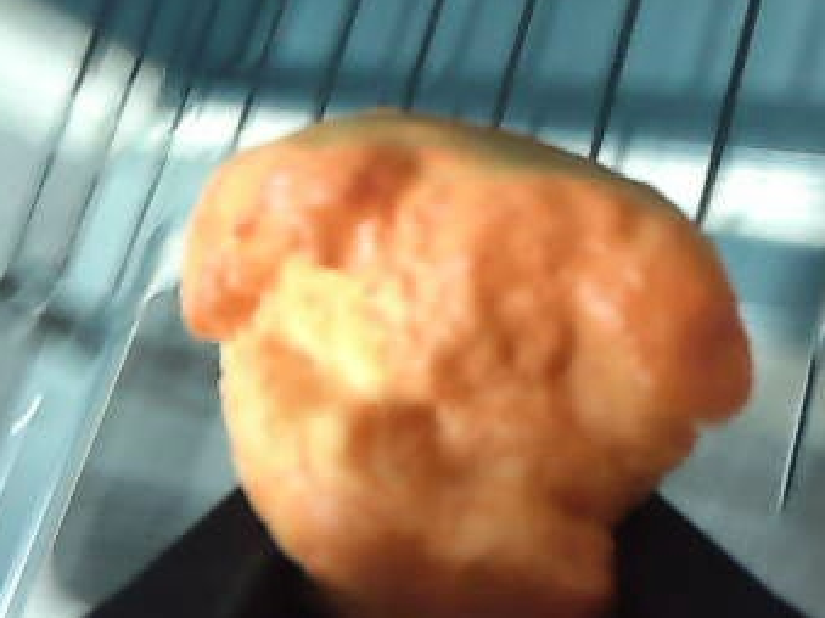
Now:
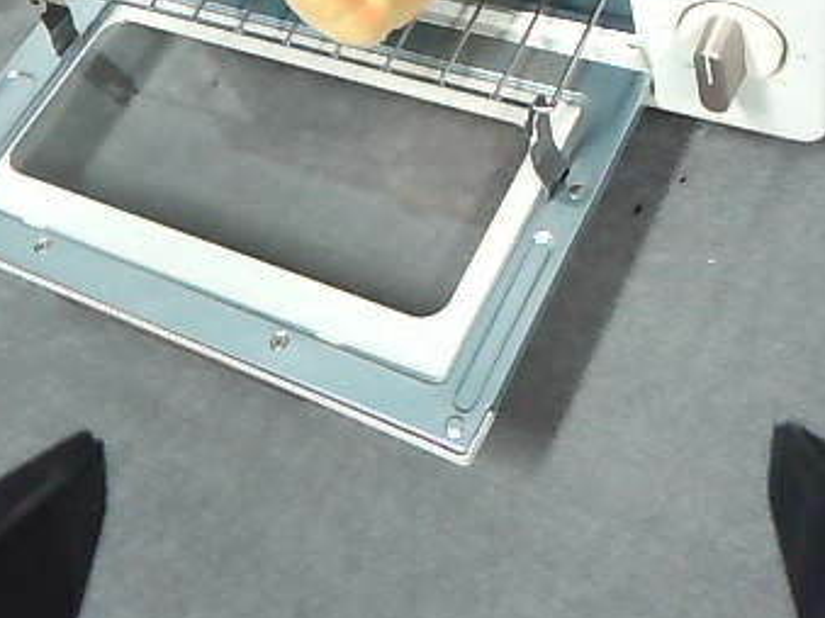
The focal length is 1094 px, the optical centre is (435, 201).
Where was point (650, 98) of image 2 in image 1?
out of view
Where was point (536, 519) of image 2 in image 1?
out of view
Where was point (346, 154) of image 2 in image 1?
hidden
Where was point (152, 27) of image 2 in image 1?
hidden
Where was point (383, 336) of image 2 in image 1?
out of view
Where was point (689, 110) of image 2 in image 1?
out of view
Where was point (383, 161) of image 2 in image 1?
hidden
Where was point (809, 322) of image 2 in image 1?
out of view
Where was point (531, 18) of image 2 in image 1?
out of view
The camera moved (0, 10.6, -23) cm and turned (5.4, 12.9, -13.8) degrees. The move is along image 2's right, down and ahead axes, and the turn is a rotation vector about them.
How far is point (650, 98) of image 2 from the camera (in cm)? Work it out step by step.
Match in image 1: out of view, so can't triangulate
Depth ≈ 42.7 cm
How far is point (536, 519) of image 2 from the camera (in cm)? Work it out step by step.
Match in image 1: out of view, so can't triangulate
Depth ≈ 38.0 cm
